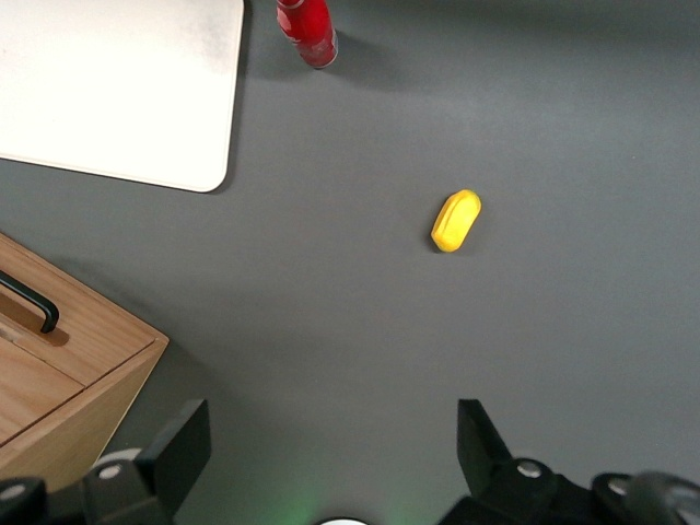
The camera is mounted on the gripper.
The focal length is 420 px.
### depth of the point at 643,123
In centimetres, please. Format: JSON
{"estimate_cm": 53.4}

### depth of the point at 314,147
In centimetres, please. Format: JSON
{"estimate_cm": 54.9}

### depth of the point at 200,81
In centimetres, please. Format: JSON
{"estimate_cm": 53.5}

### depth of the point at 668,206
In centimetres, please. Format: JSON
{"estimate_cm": 55.2}

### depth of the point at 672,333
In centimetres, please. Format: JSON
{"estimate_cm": 58.4}

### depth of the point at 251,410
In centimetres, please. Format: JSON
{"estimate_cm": 61.9}

